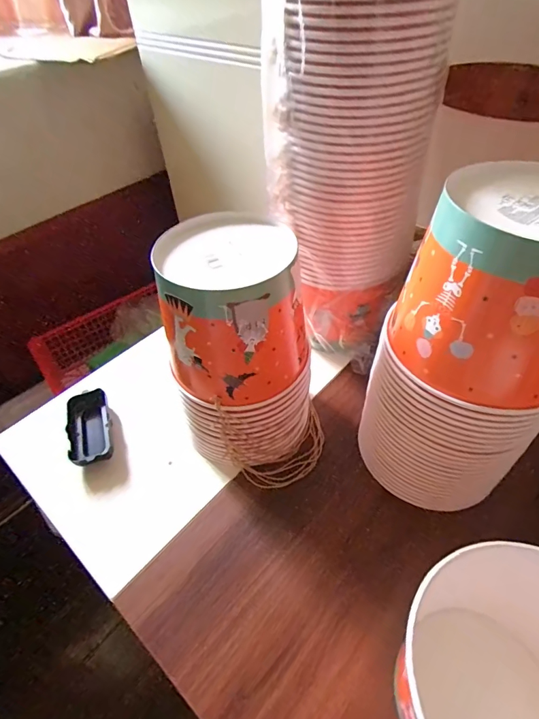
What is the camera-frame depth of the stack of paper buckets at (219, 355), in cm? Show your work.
Edges: (219, 213), (250, 465)
True size across the line of sight ~ 28.1 cm
Size in pixels = sqrt((250 - 219)**2 + (465 - 213)**2) = 254 px
Focal length ~ 400 px
Depth = focal length * true size / size in pixels = 400 * 28.1 / 254 = 44.3 cm
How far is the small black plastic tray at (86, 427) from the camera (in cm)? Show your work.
Edges: (85, 392), (92, 463)
True size across the line of sight ~ 9.2 cm
Size in pixels = sqrt((92 - 85)**2 + (463 - 392)**2) = 71 px
Depth = focal length * true size / size in pixels = 400 * 9.2 / 71 = 51.8 cm
